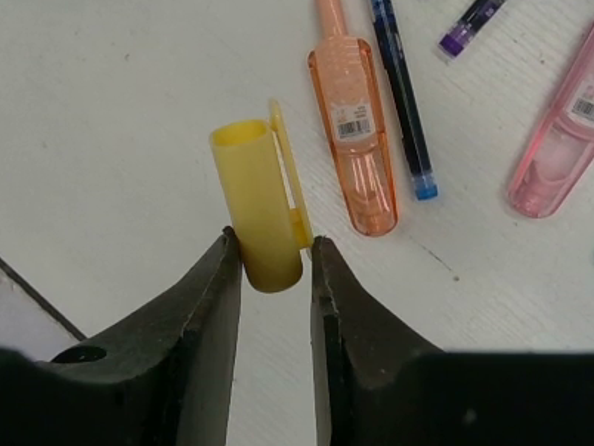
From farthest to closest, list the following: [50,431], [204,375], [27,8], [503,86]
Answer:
[27,8] → [503,86] → [204,375] → [50,431]

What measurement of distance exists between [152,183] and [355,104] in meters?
0.110

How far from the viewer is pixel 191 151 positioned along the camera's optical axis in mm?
276

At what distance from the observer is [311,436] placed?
29.3cm

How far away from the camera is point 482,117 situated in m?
0.240

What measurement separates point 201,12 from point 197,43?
14 mm

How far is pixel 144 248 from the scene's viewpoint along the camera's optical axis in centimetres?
29.4

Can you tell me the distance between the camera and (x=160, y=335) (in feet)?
0.277

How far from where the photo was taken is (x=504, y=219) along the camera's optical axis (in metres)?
0.247

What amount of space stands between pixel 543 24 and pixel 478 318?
0.420 ft

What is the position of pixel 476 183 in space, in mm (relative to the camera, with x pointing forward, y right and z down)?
(247, 77, -17)

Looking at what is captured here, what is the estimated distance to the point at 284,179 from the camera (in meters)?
0.151

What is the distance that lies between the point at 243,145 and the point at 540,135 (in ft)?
0.485

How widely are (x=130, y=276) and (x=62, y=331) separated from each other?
5.3cm

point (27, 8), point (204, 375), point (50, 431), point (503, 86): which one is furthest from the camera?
point (27, 8)

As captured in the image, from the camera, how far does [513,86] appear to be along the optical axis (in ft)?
0.769

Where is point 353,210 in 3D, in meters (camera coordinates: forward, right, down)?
(0.252, 0.025, -0.006)

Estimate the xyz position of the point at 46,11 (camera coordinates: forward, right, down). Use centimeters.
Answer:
(27.9, -12.4, -10.5)

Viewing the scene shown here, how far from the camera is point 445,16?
23.5 cm

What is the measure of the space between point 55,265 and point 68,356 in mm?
253

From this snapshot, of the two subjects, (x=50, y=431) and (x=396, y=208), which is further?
(x=396, y=208)

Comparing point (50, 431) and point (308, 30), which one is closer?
point (50, 431)

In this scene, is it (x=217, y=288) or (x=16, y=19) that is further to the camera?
(x=16, y=19)
